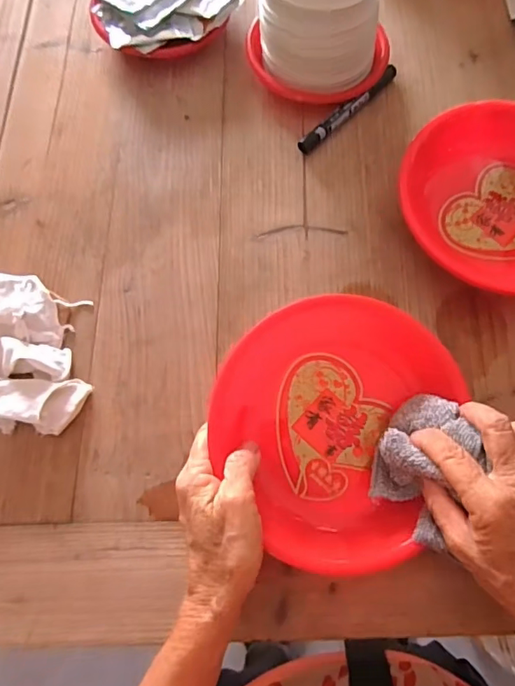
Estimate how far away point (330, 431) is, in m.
0.340
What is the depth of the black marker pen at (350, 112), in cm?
50.0
